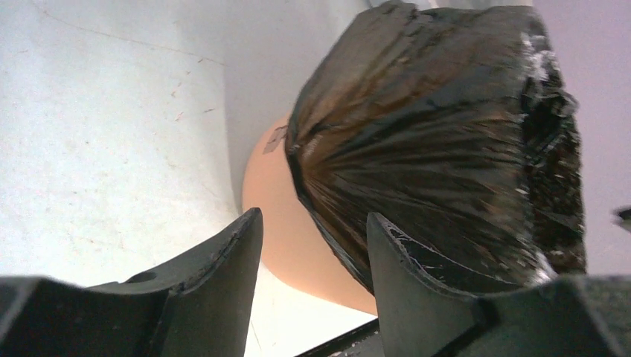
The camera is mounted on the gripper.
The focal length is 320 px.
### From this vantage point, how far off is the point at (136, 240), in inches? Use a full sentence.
Seen from the camera, the point at (136, 240) lies at a depth of 9.8 inches.

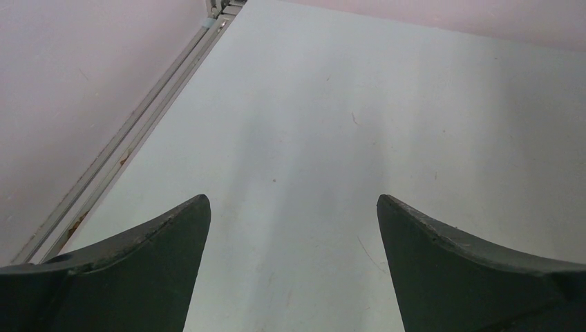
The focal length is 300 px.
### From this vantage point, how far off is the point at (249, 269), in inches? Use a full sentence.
Seen from the camera, the point at (249, 269) lies at a depth of 9.4 inches.

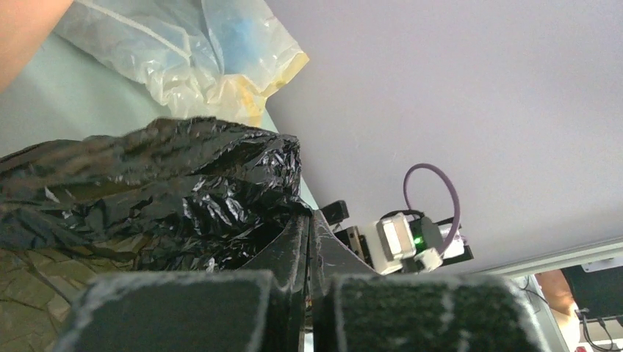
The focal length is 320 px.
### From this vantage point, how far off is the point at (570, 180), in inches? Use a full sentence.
Seen from the camera, the point at (570, 180) lies at a depth of 27.7 inches.

